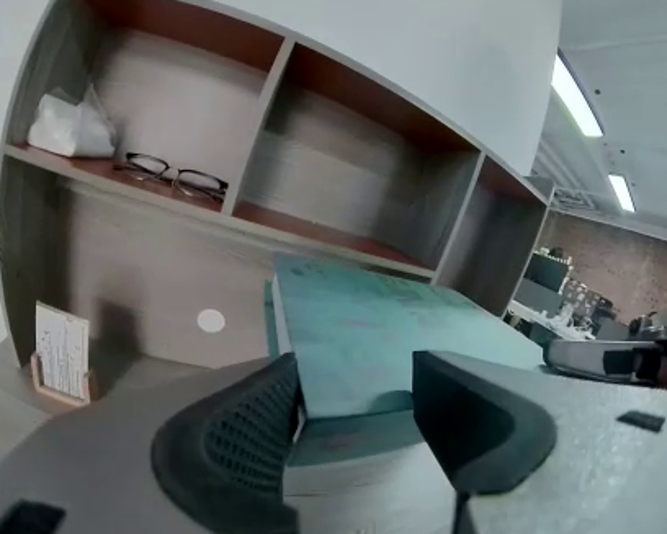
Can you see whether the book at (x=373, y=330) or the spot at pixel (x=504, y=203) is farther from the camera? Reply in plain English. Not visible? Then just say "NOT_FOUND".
The spot at pixel (x=504, y=203), I'd say.
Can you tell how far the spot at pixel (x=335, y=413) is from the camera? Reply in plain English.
8.7 cm, roughly.
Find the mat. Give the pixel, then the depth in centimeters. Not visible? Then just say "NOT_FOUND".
NOT_FOUND
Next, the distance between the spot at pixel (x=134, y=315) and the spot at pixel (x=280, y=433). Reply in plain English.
Somewhere around 44.8 cm.
